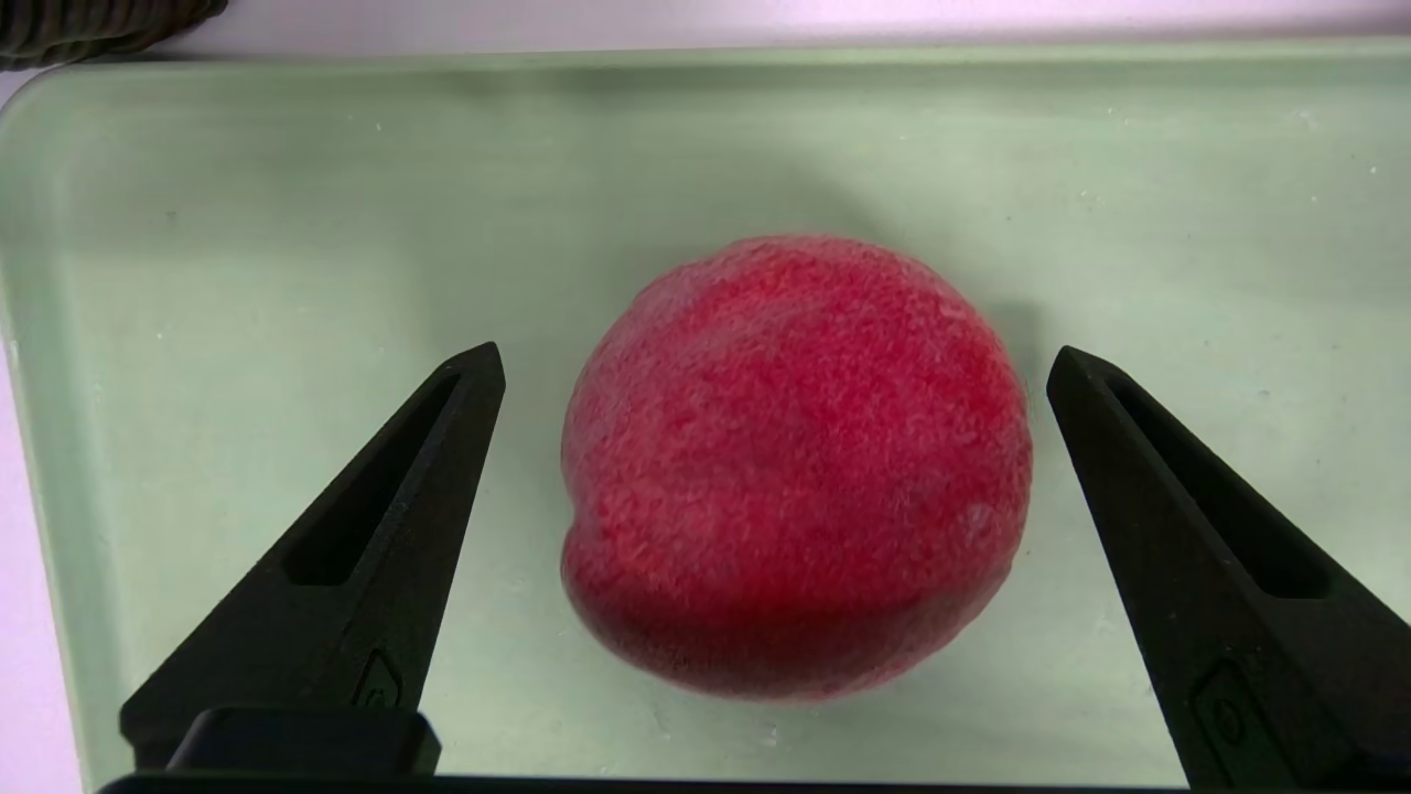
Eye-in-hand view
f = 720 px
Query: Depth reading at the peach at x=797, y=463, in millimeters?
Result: 78
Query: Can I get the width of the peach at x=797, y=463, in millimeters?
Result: 59
